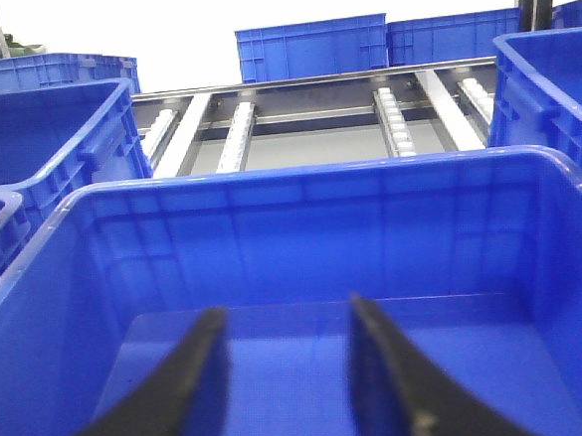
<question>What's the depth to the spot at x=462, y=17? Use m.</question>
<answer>1.670 meters</answer>
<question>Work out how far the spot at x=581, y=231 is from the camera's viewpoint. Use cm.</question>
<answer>36.5 centimeters</answer>
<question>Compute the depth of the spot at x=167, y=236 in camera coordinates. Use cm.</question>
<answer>46.9 centimeters</answer>
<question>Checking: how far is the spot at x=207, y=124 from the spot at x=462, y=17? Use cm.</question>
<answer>110.6 centimeters</answer>
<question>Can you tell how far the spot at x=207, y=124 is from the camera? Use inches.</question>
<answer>40.2 inches</answer>
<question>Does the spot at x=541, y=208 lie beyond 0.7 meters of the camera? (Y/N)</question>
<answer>N</answer>
